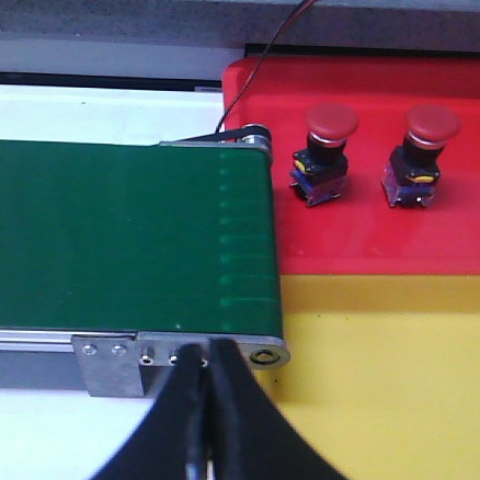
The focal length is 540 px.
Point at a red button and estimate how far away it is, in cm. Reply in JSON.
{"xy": [332, 121], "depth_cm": 38.1}
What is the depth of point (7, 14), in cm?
47.0
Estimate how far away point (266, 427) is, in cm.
7.9
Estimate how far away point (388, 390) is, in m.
0.332
